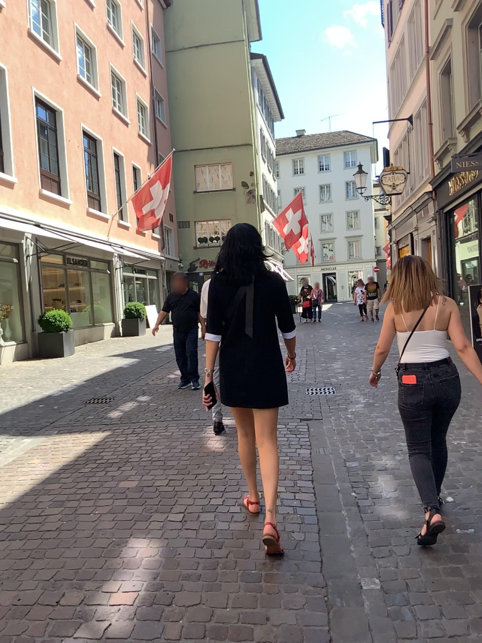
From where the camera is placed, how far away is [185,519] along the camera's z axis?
313 centimetres

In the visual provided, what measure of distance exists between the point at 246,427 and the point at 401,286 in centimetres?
119

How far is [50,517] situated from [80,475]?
2.37 feet

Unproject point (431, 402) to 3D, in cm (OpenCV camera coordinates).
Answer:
(103, 44, 290)

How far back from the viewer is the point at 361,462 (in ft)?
13.2

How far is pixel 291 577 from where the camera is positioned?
249 cm

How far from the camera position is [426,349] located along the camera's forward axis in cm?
291

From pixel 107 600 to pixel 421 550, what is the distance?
1530mm

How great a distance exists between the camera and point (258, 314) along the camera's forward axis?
9.49 feet

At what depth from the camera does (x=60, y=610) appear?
2.27 meters

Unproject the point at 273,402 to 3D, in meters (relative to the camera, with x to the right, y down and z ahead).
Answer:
(0.17, 0.45, 2.91)

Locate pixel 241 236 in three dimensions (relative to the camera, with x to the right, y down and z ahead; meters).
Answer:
(-0.01, -0.44, 2.84)

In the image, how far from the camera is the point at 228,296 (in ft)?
9.47

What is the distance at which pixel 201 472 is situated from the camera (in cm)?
394

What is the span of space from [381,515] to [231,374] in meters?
1.24

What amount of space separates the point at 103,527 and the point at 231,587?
0.99 meters

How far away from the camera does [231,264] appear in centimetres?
284

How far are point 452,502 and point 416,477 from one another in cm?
40
